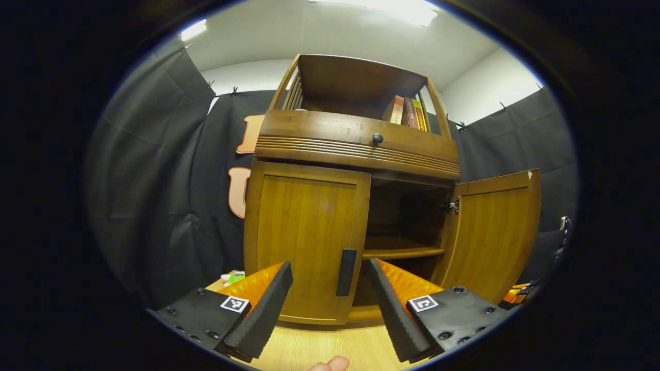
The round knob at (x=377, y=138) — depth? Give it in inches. 14.3
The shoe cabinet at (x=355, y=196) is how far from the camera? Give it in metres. 0.372
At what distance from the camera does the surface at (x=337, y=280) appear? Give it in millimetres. 353
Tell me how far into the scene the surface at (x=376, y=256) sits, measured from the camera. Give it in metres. 0.358
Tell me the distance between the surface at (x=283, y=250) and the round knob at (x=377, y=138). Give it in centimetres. 37.3
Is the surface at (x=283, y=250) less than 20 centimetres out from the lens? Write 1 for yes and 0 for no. 0
